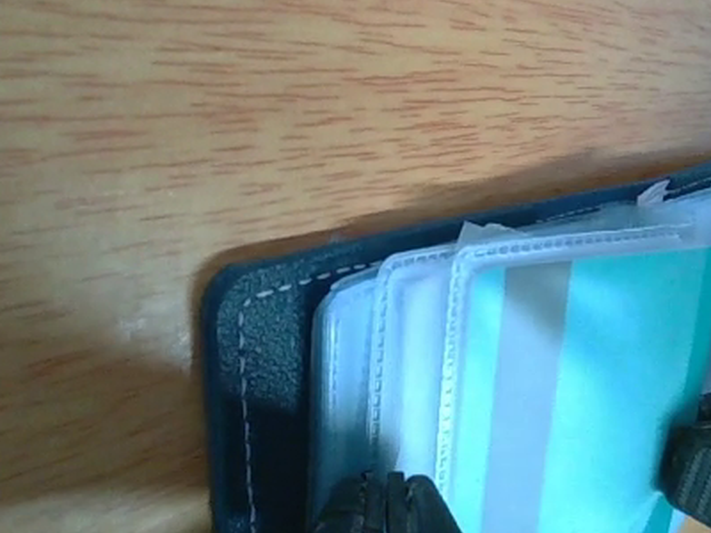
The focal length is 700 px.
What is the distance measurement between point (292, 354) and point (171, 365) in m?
0.015

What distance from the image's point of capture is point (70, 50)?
0.062 meters

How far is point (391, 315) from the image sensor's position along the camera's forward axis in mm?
89

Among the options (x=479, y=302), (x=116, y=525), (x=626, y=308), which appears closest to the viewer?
(x=116, y=525)

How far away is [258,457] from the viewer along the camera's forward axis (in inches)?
3.34

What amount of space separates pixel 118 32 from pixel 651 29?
0.347 feet

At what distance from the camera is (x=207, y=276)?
77 millimetres

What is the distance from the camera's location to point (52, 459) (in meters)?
0.070

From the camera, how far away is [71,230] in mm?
66

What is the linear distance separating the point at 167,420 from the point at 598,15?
9.5 cm

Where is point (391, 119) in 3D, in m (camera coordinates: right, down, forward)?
(0.005, -0.019, 0.090)

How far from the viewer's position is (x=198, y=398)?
8.0cm

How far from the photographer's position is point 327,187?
0.086 metres

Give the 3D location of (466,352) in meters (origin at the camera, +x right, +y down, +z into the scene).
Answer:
(0.016, 0.012, 0.098)

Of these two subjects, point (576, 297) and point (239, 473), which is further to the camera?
point (576, 297)

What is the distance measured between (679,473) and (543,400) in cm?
3.4

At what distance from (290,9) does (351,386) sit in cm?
4.5

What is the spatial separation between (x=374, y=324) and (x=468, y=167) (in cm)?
3.1

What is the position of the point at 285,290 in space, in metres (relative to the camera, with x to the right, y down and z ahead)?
(-0.008, 0.003, 0.082)

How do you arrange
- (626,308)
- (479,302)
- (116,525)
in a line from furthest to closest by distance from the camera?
1. (626,308)
2. (479,302)
3. (116,525)

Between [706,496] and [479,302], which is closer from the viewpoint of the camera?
[479,302]

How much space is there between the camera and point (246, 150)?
0.077m

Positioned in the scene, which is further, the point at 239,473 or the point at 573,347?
the point at 573,347
